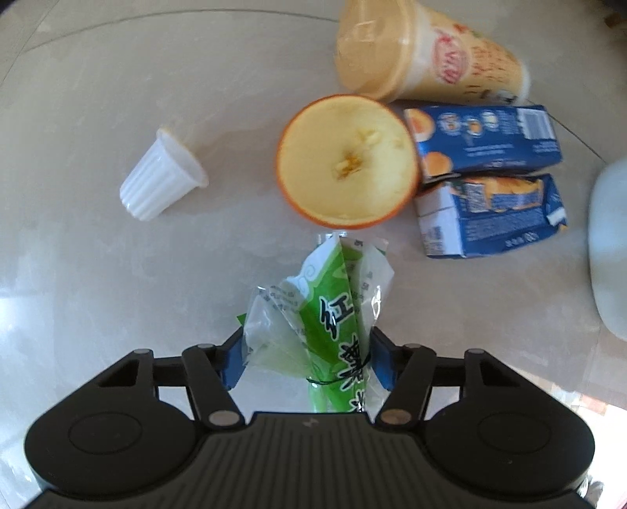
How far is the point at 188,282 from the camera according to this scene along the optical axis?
15.1cm

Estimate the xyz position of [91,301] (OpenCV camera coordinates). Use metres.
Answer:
(-0.146, 0.025, 0.146)

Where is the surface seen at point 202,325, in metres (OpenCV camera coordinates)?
(-0.065, 0.036, 0.154)

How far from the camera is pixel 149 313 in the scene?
0.493ft

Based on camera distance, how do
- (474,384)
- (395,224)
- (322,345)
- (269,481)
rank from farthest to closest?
(395,224) → (322,345) → (474,384) → (269,481)

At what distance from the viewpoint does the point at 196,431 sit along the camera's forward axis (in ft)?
0.175

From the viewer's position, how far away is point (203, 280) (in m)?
0.152

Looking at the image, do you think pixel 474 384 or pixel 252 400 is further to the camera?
pixel 252 400

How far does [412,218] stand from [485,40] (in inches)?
4.99

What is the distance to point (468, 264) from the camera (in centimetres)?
15.8

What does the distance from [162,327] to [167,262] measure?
3.9cm

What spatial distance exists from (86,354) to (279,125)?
0.657ft

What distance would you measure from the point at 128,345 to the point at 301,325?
0.397 feet

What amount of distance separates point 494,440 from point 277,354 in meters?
0.090

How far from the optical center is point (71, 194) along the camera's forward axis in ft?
0.452

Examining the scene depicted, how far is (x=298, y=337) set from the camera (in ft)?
0.382

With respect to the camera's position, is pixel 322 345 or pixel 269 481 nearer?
pixel 269 481

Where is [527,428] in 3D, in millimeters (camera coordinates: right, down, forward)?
(50, 39, 46)

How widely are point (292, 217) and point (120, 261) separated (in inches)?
4.24

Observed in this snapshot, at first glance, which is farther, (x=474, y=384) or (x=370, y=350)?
(x=370, y=350)

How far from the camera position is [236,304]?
0.155 m

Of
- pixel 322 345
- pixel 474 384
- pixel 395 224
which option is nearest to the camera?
pixel 474 384

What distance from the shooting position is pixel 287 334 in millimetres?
116
